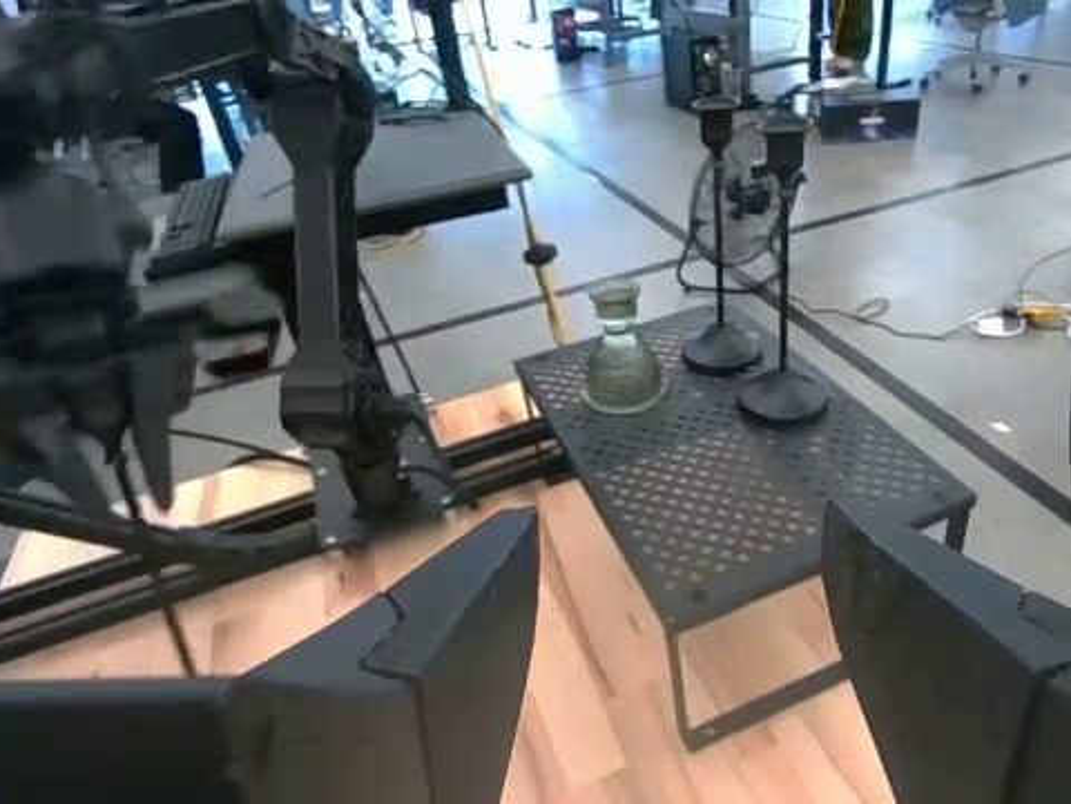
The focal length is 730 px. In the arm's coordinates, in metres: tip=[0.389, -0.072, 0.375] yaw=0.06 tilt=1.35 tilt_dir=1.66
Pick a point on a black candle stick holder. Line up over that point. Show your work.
Black candle stick holder: at (786, 394)
Where the gripper would land: below the image
Gap right in the image ≈ 0.089 m
Gap up in the image ≈ 0.377 m
Image right, in the arm's axes = (cos(yaw), sin(yaw)) = (cos(0.06), sin(0.06)) = (0.998, 0.060)
Image up, in the arm's axes = (-sin(yaw), cos(yaw)) = (-0.060, 0.998)
Move = gap right · image right + gap up · image up = 0.089 · (0.998, 0.060) + 0.377 · (-0.060, 0.998) = (0.066, 0.382) m
Target = tip + move = (0.389, -0.072) + (0.066, 0.382) = (0.455, 0.310) m
Distance to move = √(0.066² + 0.382²) = 0.388 m
Lined up to begin with (within 0.02 m)? 0.388 ≥ 0.02, so no
